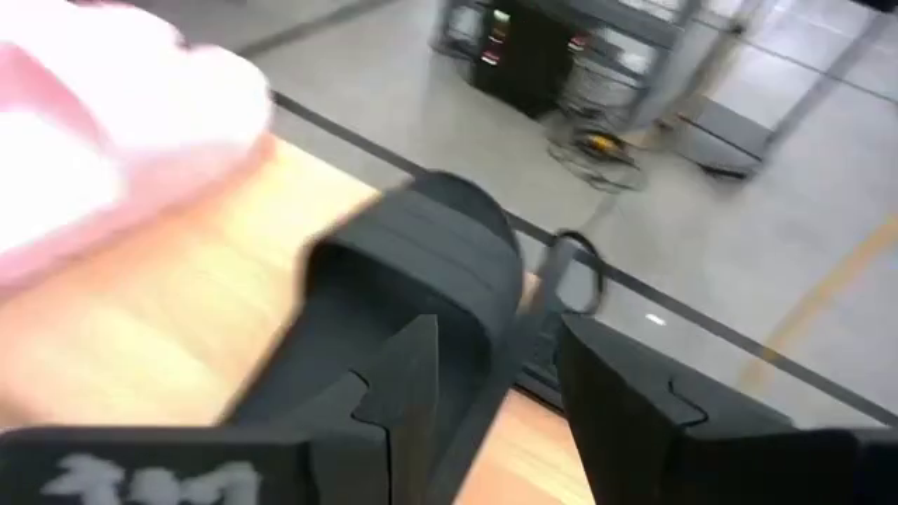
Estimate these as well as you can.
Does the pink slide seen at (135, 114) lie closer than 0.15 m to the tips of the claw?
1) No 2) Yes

1)

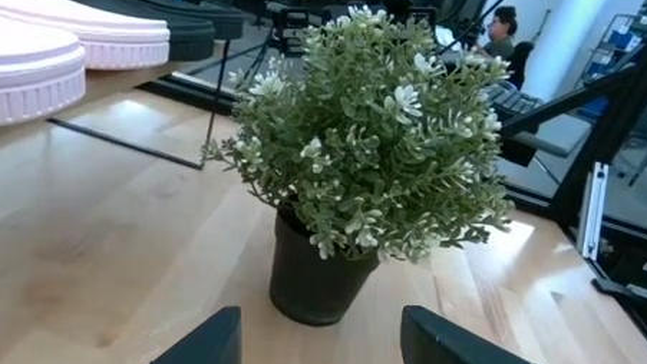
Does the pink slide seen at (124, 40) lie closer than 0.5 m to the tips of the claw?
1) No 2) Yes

2)

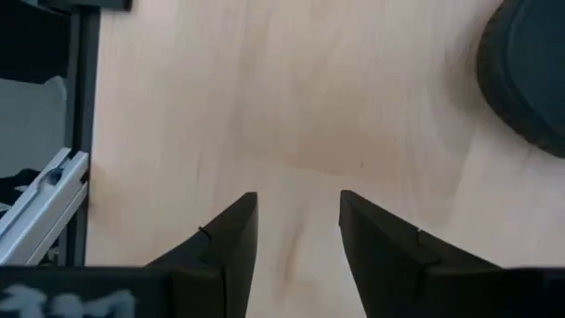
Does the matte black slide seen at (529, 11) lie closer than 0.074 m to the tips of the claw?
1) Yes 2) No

2)

